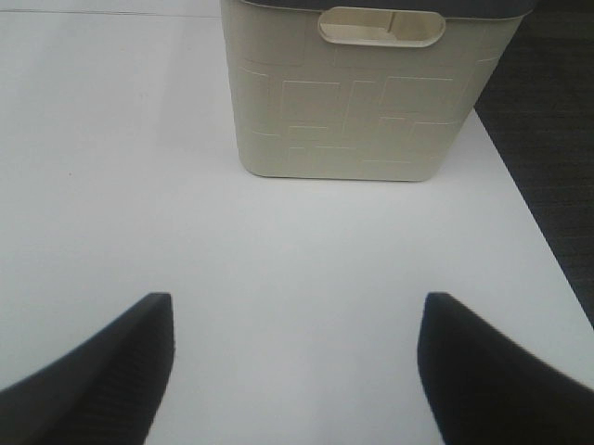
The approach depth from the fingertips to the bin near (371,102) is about 0.245 m.
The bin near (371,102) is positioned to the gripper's right.
